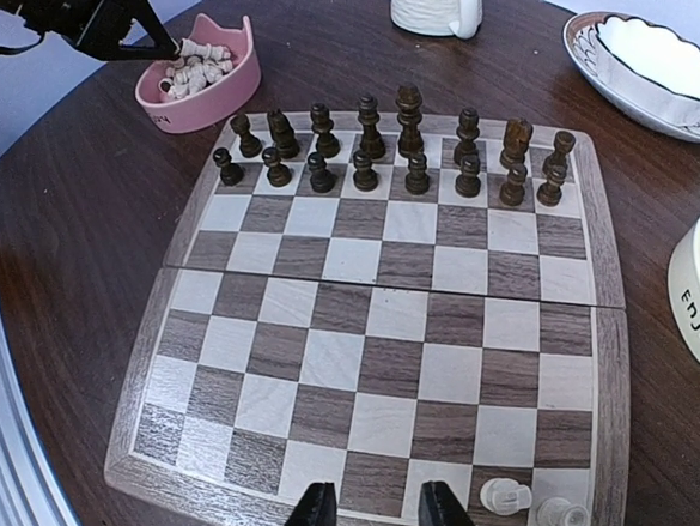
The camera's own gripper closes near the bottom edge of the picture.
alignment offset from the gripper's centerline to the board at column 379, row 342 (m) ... right: 0.003, then down: 0.024
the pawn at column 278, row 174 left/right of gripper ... left
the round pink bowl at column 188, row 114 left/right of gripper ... left
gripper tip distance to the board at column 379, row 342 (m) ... 0.119
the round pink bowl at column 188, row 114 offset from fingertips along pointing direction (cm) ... 28.9
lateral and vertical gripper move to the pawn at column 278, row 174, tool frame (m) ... left: 0.063, then up: 0.051
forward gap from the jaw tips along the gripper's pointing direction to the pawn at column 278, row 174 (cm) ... 19.9
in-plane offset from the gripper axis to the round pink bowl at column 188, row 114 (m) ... left: 0.166, then up: 0.099
